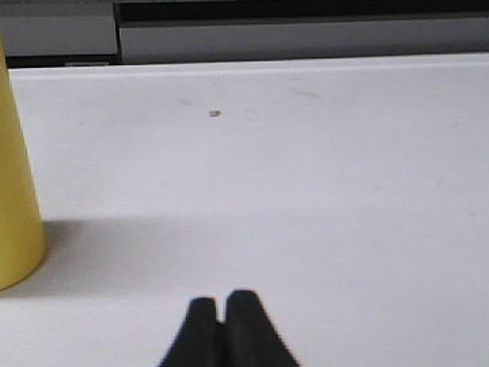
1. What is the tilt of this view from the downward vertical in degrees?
55
